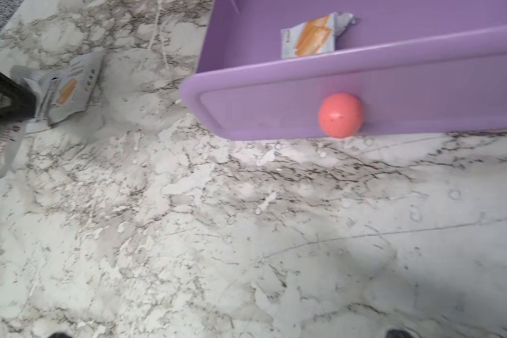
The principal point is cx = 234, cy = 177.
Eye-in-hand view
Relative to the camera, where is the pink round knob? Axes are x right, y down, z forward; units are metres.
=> (0.062, -0.030, 0.175)
